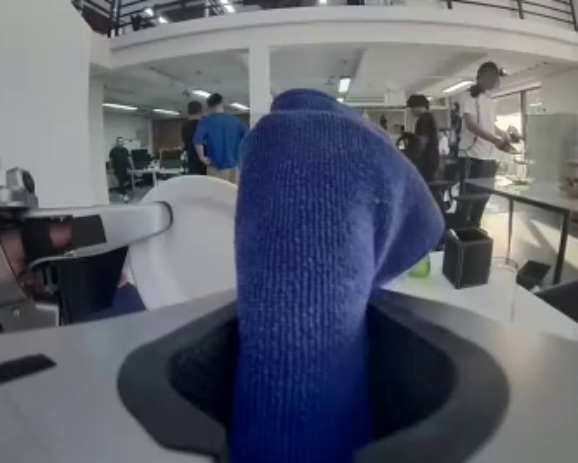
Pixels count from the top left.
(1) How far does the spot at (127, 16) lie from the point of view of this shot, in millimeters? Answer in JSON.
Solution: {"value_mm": 3055}
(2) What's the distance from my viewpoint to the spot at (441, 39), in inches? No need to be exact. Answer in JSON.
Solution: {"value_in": 94}
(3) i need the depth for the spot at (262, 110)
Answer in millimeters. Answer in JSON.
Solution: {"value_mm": 3056}
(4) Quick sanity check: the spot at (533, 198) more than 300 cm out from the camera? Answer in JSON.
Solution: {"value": false}
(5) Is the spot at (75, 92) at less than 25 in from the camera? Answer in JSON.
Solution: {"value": false}
